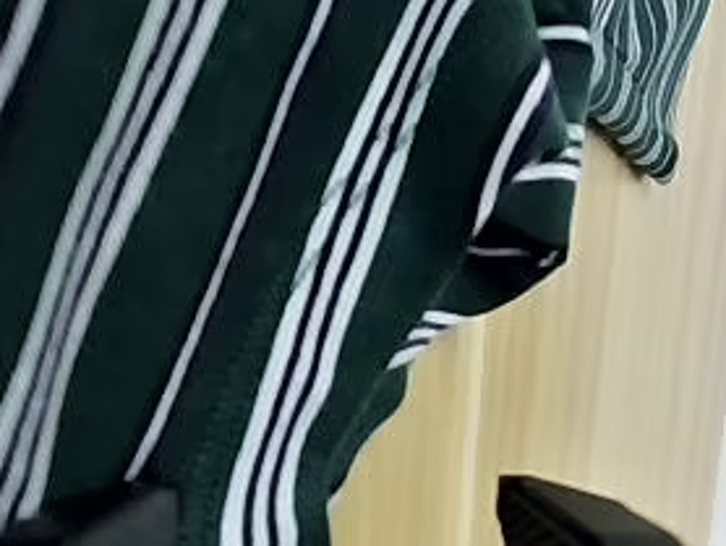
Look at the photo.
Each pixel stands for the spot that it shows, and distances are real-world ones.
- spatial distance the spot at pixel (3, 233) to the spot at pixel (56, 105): 16 mm
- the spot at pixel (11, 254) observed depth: 86 mm
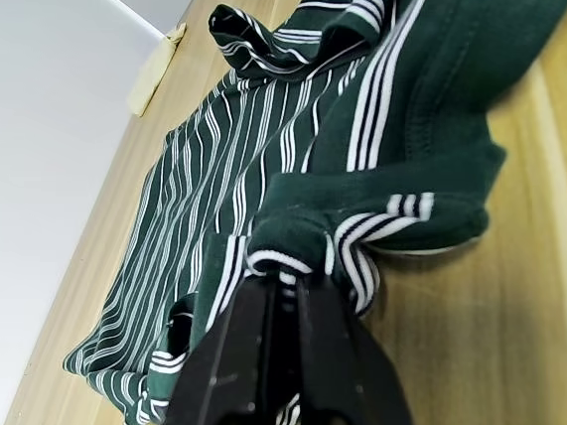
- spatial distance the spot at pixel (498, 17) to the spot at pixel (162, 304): 256 mm
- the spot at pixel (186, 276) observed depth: 219 mm
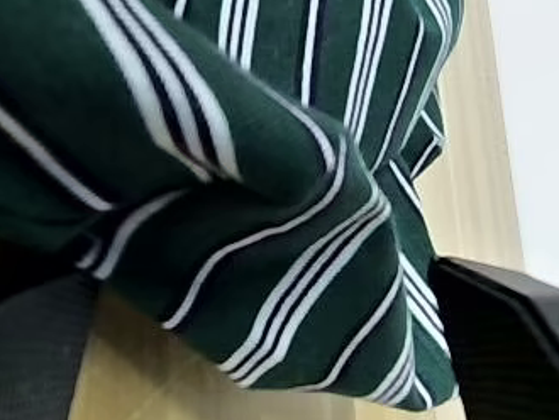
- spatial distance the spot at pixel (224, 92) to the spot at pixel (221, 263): 38 mm
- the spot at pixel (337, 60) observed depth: 149 mm
